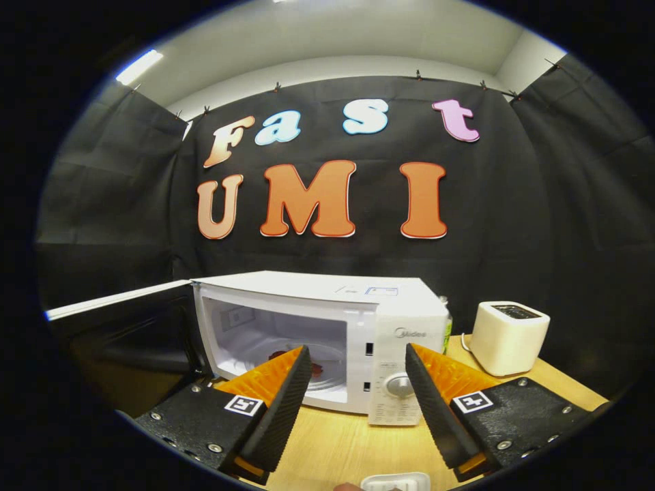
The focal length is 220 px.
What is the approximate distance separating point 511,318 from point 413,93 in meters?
1.059

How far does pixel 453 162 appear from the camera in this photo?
64.7cm

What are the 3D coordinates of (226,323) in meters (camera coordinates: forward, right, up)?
(0.415, -0.233, -0.193)

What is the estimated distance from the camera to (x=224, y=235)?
842 millimetres

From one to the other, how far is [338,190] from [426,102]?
638mm

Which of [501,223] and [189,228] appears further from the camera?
[189,228]

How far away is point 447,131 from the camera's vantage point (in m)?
0.653

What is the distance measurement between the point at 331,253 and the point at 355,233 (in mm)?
111

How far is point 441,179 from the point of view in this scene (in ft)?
2.165

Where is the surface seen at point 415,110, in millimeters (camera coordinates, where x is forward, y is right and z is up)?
(688, 349, 660)

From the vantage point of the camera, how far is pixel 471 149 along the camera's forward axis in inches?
24.70

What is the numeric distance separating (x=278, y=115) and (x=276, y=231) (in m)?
0.638

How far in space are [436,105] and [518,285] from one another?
0.928 m

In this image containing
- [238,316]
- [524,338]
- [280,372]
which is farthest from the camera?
[238,316]

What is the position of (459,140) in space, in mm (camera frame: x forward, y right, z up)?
(640, 504, 484)

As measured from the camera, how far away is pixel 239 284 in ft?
1.198

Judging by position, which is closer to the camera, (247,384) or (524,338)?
(247,384)

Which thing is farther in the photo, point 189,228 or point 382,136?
point 189,228

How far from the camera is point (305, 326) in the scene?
55.5 cm

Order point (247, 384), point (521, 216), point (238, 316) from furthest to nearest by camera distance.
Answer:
point (521, 216), point (238, 316), point (247, 384)

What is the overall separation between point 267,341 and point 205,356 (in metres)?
0.207

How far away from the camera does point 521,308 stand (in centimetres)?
35.7

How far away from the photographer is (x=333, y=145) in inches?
29.96
